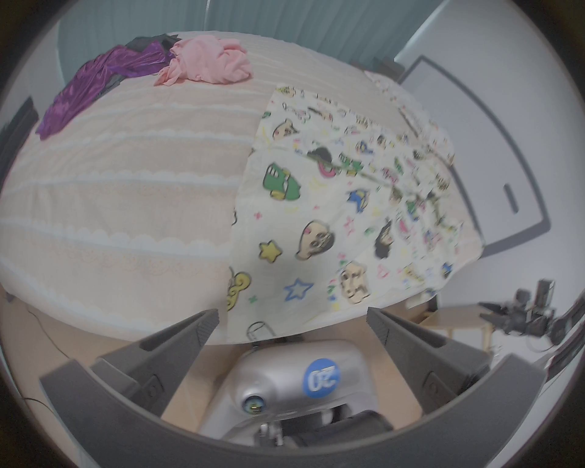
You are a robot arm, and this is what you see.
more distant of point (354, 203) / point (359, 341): Point (359, 341)
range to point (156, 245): 11.9 centimeters
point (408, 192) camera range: 29.2 centimeters
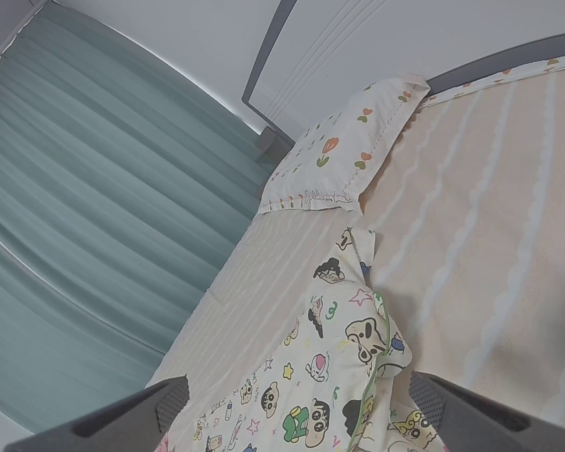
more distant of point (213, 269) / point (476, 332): Point (213, 269)
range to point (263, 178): 166.3 centimeters
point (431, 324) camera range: 19.6 centimeters
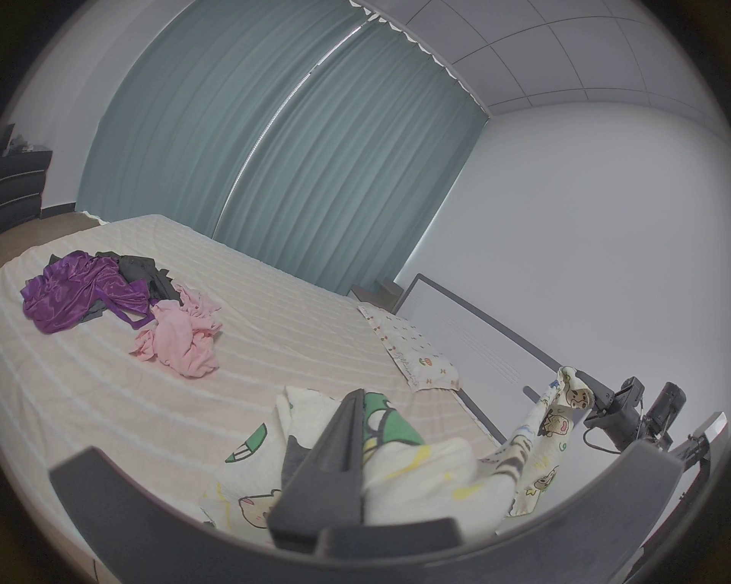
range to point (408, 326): 134.2 centimeters
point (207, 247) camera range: 92.0 centimeters
